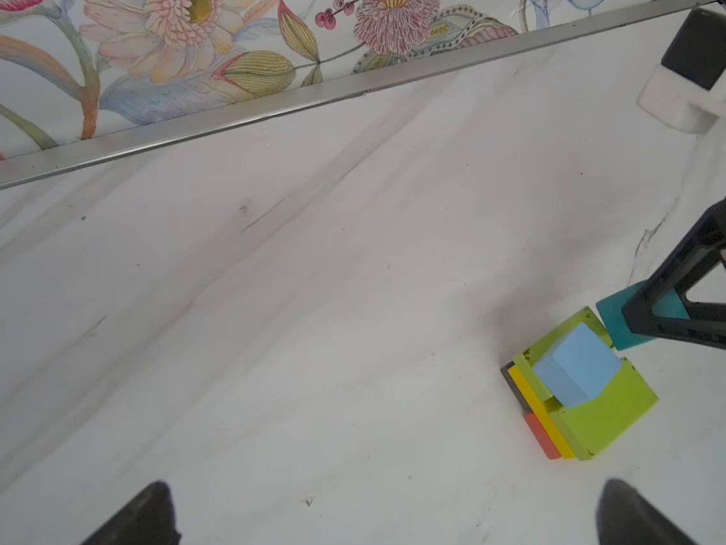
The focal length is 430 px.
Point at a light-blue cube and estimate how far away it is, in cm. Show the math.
Pixel: (575, 369)
Edge pixels: (552, 392), (604, 343)
Apparent size = sqrt((604 - 552)^2 + (392 - 343)^2) = 71 px
Actual size: about 3.9 cm
Distance = focal length * actual size / apparent size = 430 * 3.9 / 71 = 23.6 cm
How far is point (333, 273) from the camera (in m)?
0.327
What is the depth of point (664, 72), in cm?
21.1
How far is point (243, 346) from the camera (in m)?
0.298
